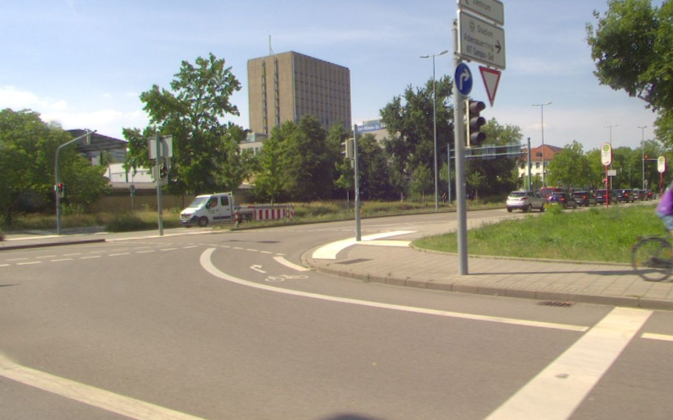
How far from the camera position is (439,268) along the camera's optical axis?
1133cm

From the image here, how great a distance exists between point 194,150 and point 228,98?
622 centimetres

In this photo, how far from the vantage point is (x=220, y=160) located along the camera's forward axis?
168 feet

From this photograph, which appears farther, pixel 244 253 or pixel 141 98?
pixel 141 98

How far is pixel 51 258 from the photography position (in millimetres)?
15575

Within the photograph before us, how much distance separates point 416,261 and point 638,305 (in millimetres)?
5511

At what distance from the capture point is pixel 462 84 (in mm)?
10098

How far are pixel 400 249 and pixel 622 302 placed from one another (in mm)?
7623

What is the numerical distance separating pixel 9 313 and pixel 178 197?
50.4 meters

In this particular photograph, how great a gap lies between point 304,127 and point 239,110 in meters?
14.2

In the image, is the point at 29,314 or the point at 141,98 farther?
the point at 141,98

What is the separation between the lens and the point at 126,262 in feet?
47.6

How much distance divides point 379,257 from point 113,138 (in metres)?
70.4

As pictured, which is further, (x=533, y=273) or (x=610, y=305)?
(x=533, y=273)

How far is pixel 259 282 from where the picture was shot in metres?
11.2

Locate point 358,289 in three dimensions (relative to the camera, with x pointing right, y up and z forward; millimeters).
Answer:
(422, -1369, 10005)

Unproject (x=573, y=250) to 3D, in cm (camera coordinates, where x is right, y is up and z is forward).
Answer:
(537, -89, 1212)

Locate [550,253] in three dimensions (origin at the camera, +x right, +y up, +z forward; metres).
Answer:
(4.74, -0.93, 11.89)

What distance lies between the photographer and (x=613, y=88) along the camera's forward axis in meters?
24.0

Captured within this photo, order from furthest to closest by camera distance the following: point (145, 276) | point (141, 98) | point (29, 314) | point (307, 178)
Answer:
point (307, 178) → point (141, 98) → point (145, 276) → point (29, 314)

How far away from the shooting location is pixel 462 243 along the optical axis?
13829mm

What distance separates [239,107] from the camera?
179 feet

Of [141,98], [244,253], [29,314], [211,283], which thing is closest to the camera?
[29,314]
